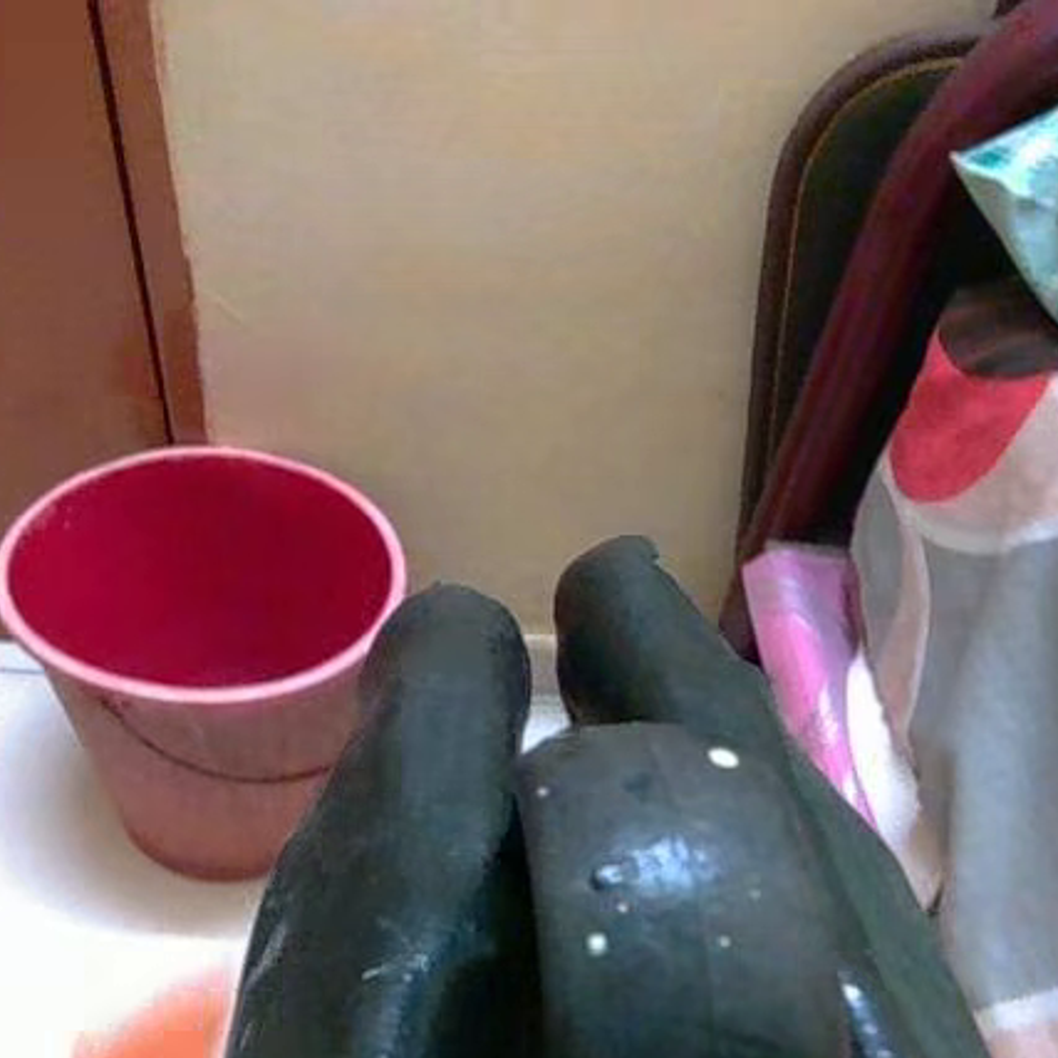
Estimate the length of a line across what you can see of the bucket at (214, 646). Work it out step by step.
Physical size ≈ 26.8 cm
Edges: (75, 729), (397, 538)
Size in the image = √((397 - 75)² + (729 - 538)²) = 374 px
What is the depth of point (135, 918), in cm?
83.5
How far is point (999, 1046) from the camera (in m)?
0.432
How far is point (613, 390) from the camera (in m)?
0.794
